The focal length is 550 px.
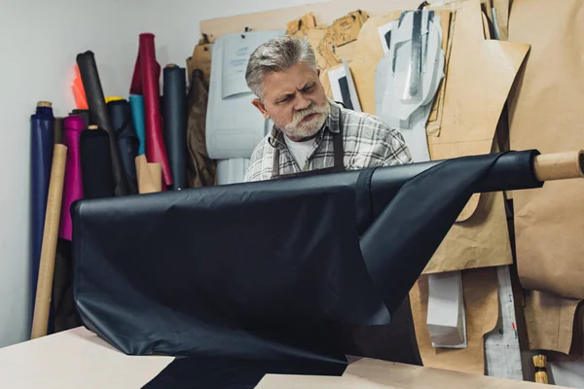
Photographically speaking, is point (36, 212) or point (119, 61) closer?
point (36, 212)

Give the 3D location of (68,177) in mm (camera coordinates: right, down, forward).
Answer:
(-1007, -77, 2459)

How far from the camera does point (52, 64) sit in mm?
2586

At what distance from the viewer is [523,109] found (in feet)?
6.72

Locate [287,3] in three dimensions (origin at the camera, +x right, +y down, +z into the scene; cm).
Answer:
(-2, -94, 269)

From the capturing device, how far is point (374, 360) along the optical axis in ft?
3.04

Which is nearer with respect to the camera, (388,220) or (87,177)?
(388,220)

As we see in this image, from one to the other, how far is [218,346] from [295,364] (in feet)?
0.53

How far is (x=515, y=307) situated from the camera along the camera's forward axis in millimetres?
2109

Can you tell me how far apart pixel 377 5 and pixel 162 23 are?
125cm

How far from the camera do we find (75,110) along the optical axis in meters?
2.58

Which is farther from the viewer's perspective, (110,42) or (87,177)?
(110,42)

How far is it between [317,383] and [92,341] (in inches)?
21.8

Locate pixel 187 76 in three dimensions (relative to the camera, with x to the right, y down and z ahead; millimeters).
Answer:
(-563, -636, 2936)

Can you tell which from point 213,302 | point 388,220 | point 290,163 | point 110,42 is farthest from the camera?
point 110,42

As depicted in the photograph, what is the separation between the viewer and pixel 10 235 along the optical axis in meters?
2.35

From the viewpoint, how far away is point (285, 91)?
1578 mm

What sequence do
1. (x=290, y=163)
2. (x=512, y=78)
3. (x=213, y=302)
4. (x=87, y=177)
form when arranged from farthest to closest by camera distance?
1. (x=87, y=177)
2. (x=512, y=78)
3. (x=290, y=163)
4. (x=213, y=302)

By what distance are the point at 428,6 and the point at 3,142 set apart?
189 cm

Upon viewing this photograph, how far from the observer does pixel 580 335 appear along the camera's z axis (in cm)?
204

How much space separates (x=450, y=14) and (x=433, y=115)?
41cm

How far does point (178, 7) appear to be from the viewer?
2.99 meters

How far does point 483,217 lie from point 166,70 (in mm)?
1659
